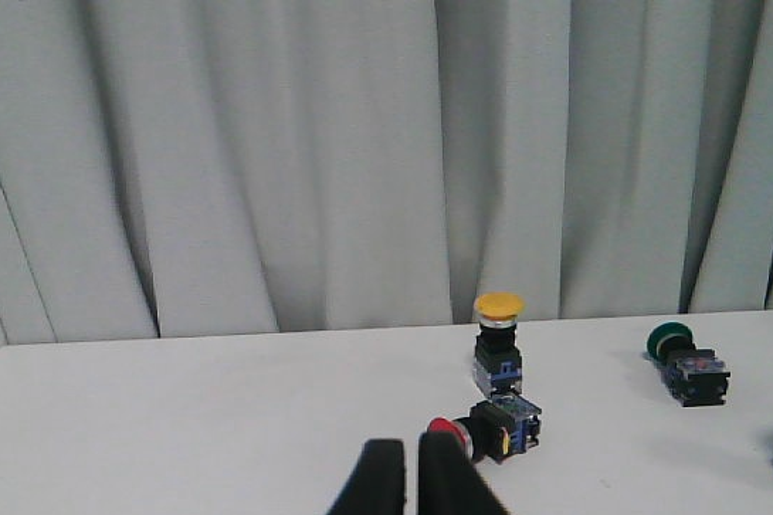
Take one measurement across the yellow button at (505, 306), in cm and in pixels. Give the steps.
Real size: about 3.6 cm
Opposite edges: (475, 306), (524, 306)
Size in pixels = 524 - 475 = 49 px
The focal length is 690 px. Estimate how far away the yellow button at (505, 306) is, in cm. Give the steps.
Distance from the camera = focal length * real size / size in pixels = 690 * 3.6 / 49 = 50.7 cm
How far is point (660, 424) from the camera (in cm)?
51.5
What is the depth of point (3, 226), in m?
0.62
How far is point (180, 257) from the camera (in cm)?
63.4
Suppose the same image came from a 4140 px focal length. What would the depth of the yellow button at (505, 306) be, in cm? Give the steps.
Distance from the camera = focal length * real size / size in pixels = 4140 * 3.6 / 49 = 304.2 cm
